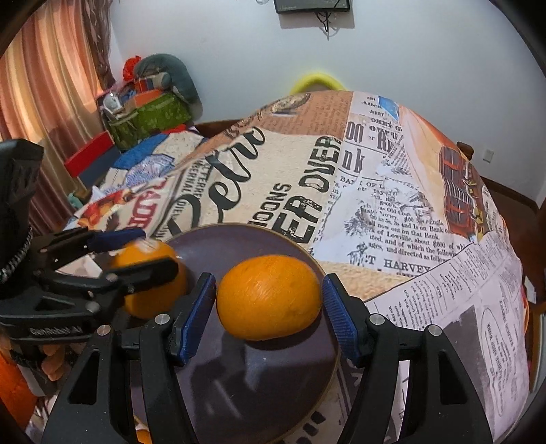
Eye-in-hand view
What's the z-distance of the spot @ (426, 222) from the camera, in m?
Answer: approx. 0.186 m
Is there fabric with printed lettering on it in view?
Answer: Yes, there is.
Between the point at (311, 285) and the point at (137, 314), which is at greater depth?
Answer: the point at (137, 314)
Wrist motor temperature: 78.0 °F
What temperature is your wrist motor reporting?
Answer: My wrist motor is reporting 78.0 °F.
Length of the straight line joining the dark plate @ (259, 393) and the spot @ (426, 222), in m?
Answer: approx. 0.229 m
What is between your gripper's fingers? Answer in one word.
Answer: Orange
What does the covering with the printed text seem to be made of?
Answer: It seems to be made of fabric.
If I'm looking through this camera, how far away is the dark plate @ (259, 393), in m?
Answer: approx. 0.105 m
